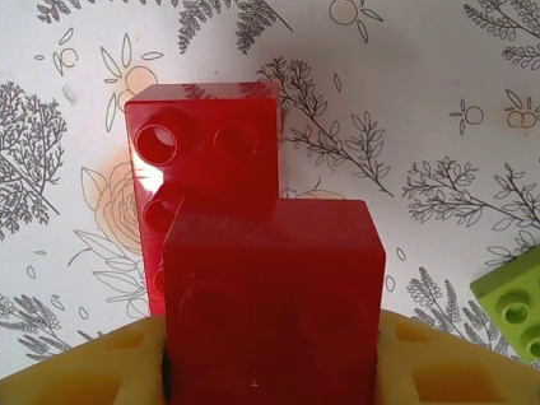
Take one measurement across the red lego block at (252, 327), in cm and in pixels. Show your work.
Actual span ≈ 3.4 cm
Edges: (166, 327), (377, 327)
Span in the image = 377 - 166 = 211 px
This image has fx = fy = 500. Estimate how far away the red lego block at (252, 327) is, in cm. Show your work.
Distance = focal length × actual span / span in the image = 500 × 3.4 / 211 = 8.1 cm
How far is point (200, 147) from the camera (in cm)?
10.5
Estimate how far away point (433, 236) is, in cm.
16.8
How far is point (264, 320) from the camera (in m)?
0.08
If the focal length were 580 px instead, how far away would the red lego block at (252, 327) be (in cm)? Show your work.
Distance = focal length × actual span / span in the image = 580 × 3.4 / 211 = 9.3 cm
